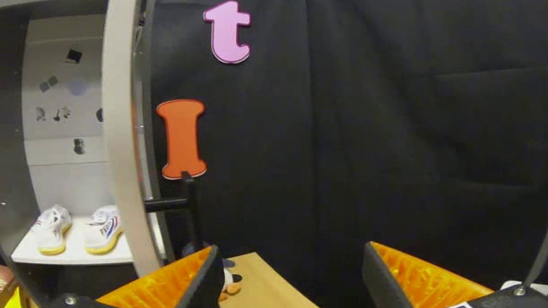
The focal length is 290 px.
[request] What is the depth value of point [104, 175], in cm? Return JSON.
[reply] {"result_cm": 68.9}
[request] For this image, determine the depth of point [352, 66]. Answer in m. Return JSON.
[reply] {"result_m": 1.069}
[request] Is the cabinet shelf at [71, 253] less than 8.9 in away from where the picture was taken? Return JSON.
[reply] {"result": false}
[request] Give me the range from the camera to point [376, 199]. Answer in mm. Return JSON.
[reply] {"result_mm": 1068}
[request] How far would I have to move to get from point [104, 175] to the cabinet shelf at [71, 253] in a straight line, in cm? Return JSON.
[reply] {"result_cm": 29.2}
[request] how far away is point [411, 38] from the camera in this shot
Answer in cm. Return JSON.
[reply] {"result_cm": 84.6}
